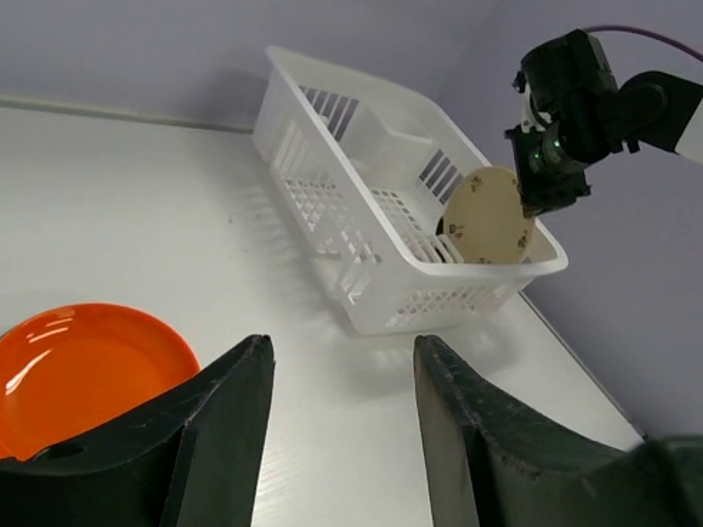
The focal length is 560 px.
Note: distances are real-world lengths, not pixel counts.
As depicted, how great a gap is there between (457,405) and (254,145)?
0.783 m

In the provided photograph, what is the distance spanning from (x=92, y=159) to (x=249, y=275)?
0.224 metres

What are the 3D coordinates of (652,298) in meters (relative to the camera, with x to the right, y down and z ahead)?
(0.441, 0.051, 0.807)

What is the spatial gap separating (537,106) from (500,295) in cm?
25.0

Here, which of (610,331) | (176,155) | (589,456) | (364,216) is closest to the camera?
(589,456)

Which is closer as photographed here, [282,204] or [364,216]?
[364,216]

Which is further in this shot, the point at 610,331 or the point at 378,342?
the point at 610,331

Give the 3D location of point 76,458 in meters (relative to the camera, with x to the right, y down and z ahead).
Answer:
(-0.033, 0.024, 0.067)

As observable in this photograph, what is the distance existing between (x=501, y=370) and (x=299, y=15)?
55.8 cm

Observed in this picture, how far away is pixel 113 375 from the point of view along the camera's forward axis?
0.432 meters

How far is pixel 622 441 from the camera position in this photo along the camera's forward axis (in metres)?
0.731

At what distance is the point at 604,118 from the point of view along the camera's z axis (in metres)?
0.505

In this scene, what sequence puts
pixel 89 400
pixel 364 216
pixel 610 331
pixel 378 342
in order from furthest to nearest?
pixel 610 331 > pixel 378 342 > pixel 364 216 > pixel 89 400

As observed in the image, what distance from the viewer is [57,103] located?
2.308 feet

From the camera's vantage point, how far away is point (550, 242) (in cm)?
71.4

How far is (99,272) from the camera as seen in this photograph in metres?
0.526

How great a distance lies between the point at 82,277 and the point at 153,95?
350mm

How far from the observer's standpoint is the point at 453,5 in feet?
3.015

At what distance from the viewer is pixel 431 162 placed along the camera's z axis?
2.995ft

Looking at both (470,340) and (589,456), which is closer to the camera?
(589,456)

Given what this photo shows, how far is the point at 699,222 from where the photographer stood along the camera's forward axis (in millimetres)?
754

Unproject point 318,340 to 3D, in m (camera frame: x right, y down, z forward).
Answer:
(-0.035, 0.082, 0.597)

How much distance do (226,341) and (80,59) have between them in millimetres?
408
